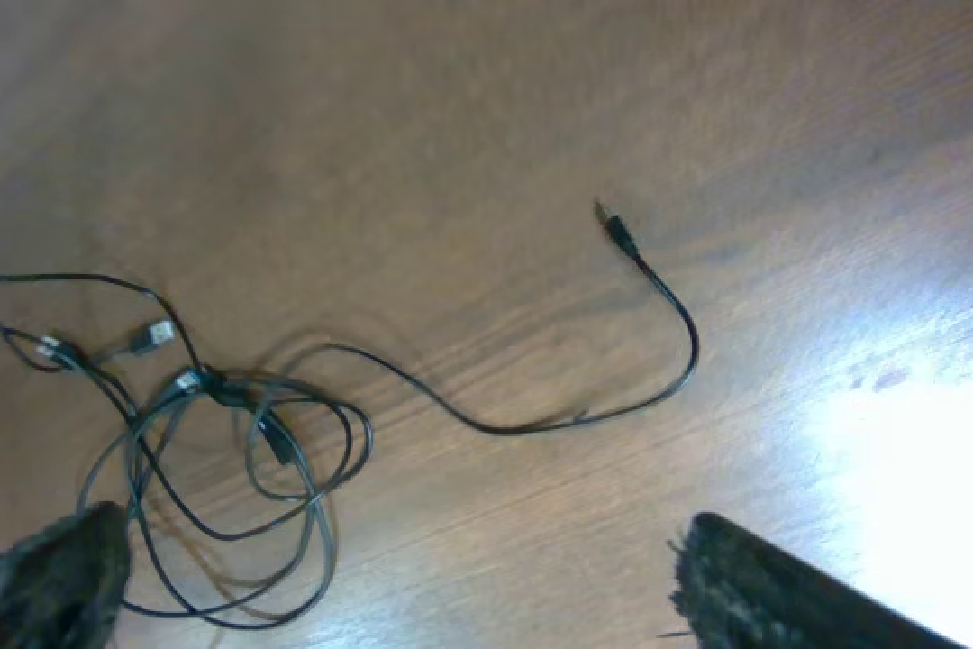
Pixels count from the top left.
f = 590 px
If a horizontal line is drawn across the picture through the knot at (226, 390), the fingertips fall below it.
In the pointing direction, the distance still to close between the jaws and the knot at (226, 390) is 25.2 centimeters.
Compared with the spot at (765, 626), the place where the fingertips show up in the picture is higher.
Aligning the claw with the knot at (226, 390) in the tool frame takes 12.1 centimeters left and 12.5 centimeters down.
